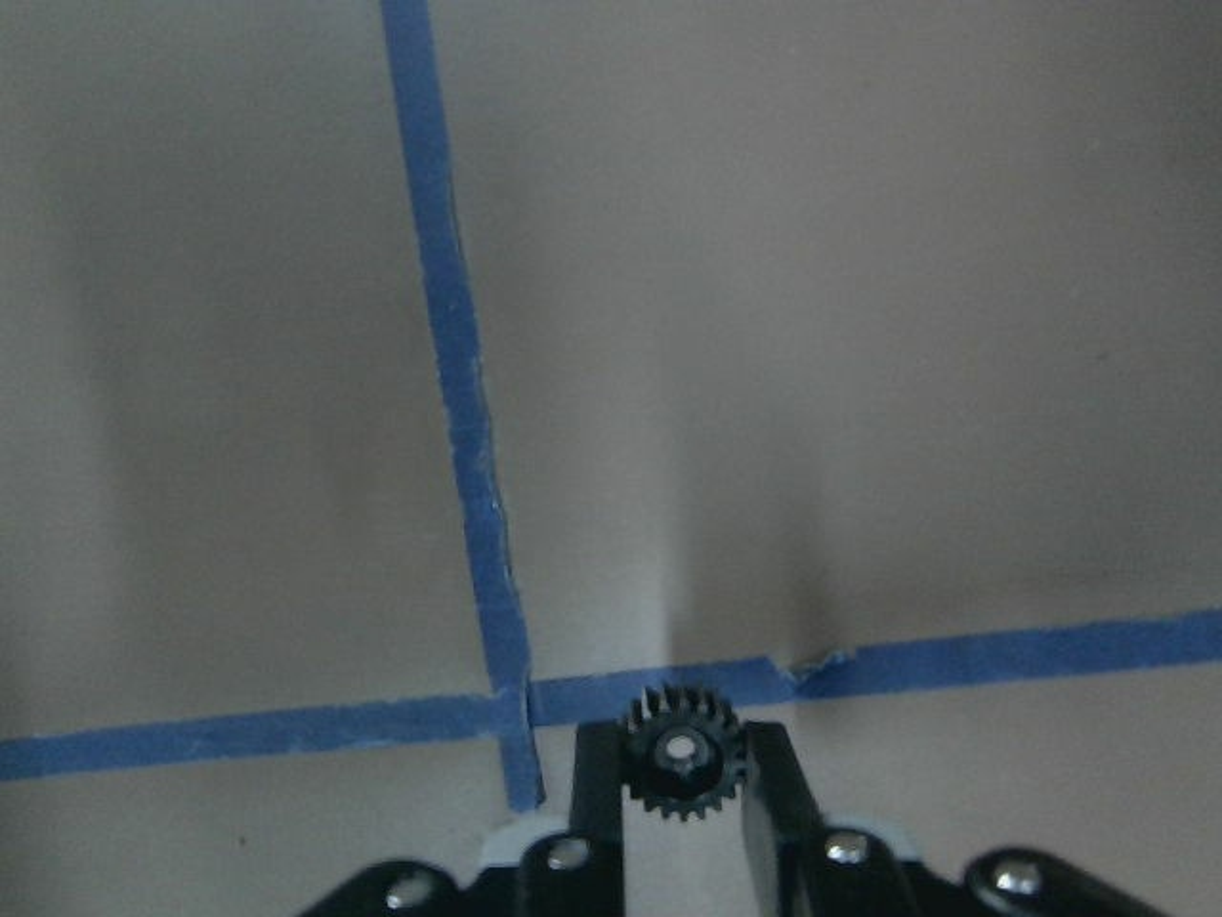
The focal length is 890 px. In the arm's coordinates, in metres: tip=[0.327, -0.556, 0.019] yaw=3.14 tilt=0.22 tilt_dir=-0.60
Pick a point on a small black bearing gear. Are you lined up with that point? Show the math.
Small black bearing gear: pixel (684, 759)
Going straight down, the gripper lands at: (680, 778)
Error right in the image ~ 0.002 m
Error up in the image ~ 0.005 m
Image right, in the arm's axes = (cos(yaw), sin(yaw)) = (cos(3.14), sin(3.14)) = (-1.000, 0.002)
Image up, in the arm's axes = (-sin(yaw), cos(yaw)) = (-0.002, -1.000)
Move = error right * image right + error up * image up = 0.002 * (-1.000, 0.002) + 0.005 * (-0.002, -1.000) = (-0.002, -0.005) m
Goal = tip + move = (0.327, -0.556) + (-0.002, -0.005) = (0.325, -0.561) m
Length of the move = sqrt((-0.002)**2 + (-0.005)**2) = 0.005 m
Lined up (within 0.02 m)? 0.005 < 0.02, so yes
